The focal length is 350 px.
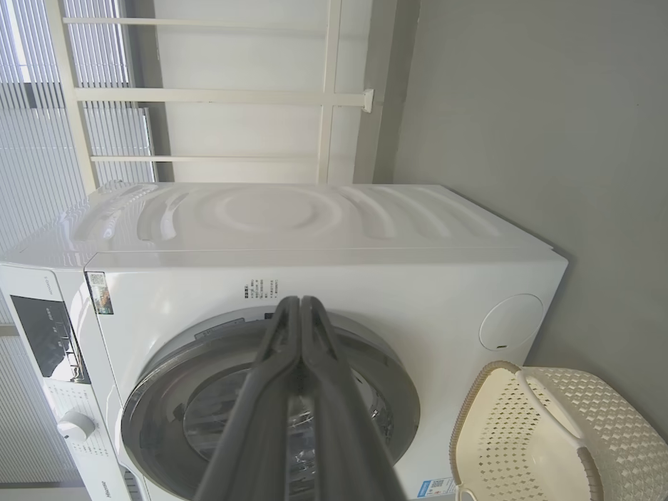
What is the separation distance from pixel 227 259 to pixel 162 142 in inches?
33.44

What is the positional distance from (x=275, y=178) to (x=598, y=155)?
3.009 feet

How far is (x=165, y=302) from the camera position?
425 mm

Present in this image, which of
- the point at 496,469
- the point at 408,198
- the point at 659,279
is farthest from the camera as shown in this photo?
the point at 408,198

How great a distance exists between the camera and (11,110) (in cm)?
93.3

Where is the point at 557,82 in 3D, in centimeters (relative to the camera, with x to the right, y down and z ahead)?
(33.1, -25.1, 55.4)

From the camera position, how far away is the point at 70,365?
17.79 inches

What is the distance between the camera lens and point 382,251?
49.3cm

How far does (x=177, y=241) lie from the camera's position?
46.8 cm

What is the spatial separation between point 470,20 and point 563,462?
83.1 centimetres

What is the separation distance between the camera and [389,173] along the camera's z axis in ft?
3.642

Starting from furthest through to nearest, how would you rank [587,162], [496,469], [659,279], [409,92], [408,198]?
1. [409,92]
2. [408,198]
3. [496,469]
4. [587,162]
5. [659,279]

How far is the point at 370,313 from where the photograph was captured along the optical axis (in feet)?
1.605

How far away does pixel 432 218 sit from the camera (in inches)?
24.55

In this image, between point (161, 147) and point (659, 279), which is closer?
point (659, 279)

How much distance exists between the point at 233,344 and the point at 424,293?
259 mm

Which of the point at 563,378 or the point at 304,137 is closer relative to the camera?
the point at 563,378

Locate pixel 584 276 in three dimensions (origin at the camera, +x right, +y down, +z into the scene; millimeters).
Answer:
(346, 37, 528)

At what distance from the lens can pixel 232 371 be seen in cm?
45.8

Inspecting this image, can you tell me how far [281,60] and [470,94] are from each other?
59.3 centimetres

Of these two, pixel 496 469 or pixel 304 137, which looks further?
pixel 304 137

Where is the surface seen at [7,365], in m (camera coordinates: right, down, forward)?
(-1.404, 0.502, 1.304)

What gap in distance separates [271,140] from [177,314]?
848 mm
